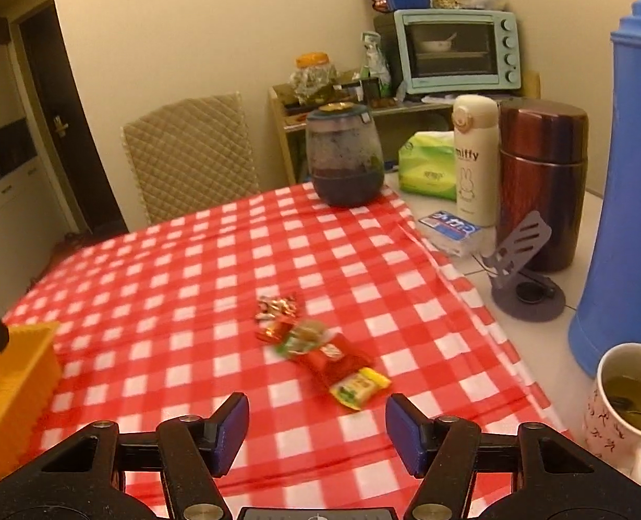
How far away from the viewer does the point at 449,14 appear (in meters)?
1.048

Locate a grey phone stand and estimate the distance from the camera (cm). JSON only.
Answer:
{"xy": [528, 242], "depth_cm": 36.0}

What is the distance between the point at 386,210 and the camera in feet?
2.019

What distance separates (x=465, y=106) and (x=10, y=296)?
2770 millimetres

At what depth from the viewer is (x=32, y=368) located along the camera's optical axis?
1.103 ft

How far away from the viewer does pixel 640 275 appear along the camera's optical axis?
223 mm

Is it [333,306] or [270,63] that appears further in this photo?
[270,63]

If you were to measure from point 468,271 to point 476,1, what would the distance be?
118.5 cm

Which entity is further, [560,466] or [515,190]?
[515,190]

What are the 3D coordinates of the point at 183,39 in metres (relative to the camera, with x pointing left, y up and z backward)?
(0.507, 0.856, -1.248)

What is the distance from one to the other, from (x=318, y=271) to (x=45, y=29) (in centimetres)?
347.9

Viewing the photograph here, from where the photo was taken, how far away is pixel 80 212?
119.19 inches

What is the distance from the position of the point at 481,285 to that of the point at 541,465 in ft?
1.302

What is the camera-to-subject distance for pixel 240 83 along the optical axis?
4.486ft

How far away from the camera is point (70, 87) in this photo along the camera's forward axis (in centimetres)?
253.4

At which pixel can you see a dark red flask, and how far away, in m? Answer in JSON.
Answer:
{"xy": [540, 176], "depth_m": 0.379}

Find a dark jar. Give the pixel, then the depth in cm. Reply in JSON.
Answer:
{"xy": [345, 156], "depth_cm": 61.0}

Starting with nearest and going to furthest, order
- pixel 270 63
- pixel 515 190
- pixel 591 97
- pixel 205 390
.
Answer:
1. pixel 205 390
2. pixel 515 190
3. pixel 591 97
4. pixel 270 63

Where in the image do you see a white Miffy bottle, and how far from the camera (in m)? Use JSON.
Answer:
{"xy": [475, 156], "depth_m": 0.487}

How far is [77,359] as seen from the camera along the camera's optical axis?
435 mm

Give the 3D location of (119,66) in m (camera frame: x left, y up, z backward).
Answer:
(0.771, 0.784, -1.246)
